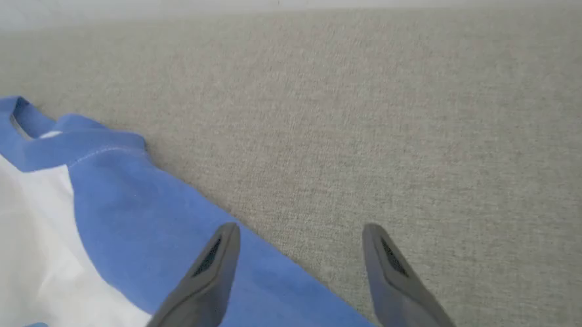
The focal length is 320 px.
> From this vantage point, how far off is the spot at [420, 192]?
17.8 centimetres.
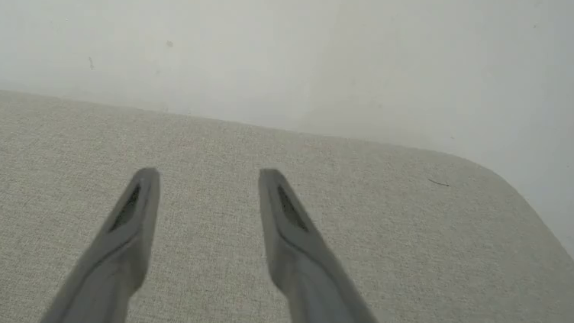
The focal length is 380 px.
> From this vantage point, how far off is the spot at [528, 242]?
40.4 centimetres.
